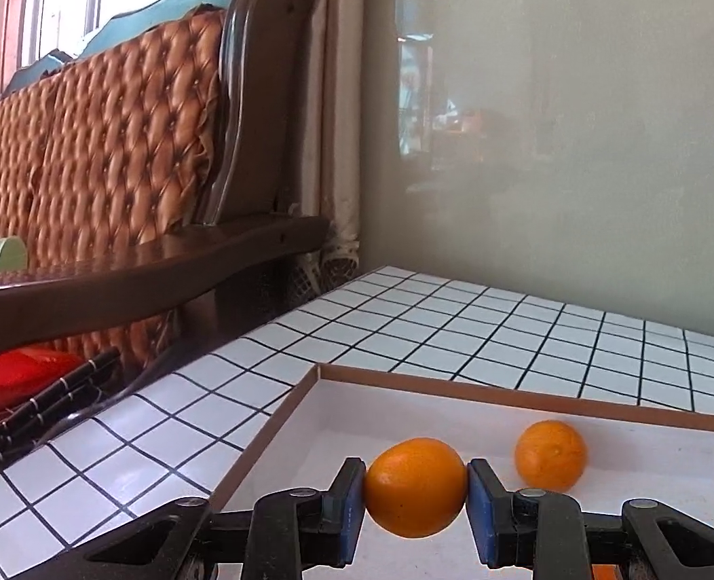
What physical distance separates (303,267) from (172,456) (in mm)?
427

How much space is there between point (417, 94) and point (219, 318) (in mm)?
370

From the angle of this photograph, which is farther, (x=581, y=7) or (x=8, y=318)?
(x=581, y=7)

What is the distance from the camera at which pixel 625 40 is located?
470 mm

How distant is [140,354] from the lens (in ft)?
1.942

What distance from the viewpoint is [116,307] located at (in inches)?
15.48

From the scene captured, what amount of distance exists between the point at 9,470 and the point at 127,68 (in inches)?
23.39

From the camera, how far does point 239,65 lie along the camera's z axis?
539 millimetres

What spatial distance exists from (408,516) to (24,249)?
0.895 metres

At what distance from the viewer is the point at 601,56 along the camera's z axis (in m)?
0.490

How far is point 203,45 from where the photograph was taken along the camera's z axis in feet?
1.842

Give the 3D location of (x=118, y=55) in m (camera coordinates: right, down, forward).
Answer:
(-0.372, -0.365, 0.659)

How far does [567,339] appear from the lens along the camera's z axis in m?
0.450

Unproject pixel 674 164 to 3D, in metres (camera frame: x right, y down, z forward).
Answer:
(0.347, -0.151, 0.476)

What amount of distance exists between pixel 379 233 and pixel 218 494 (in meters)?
0.541

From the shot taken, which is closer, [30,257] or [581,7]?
[581,7]

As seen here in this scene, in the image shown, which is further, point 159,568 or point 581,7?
point 581,7

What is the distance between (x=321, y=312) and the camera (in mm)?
508

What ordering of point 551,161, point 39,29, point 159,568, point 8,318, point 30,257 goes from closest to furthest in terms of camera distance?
point 159,568
point 8,318
point 551,161
point 30,257
point 39,29

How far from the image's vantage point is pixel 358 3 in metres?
0.598

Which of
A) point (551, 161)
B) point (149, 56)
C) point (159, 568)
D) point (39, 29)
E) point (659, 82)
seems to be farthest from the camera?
point (39, 29)

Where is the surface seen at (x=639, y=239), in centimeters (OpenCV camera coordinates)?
(31.9, -6.6, 51.6)

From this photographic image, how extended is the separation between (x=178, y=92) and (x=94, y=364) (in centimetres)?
34.6
